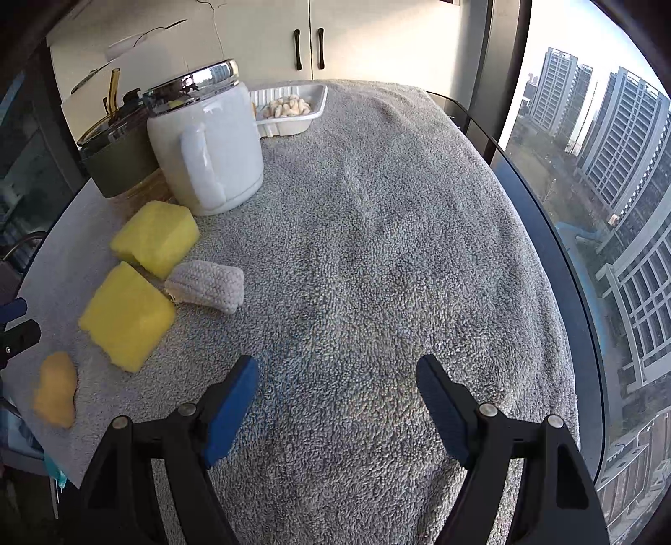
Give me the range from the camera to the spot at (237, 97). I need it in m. 0.133 meters
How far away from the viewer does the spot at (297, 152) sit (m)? 0.240 meters
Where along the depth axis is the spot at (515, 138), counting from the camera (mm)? 510 millimeters
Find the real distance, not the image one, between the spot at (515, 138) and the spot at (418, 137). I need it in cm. 54.7 centimeters
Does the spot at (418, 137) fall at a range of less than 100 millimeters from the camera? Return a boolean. False
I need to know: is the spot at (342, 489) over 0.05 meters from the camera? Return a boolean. True
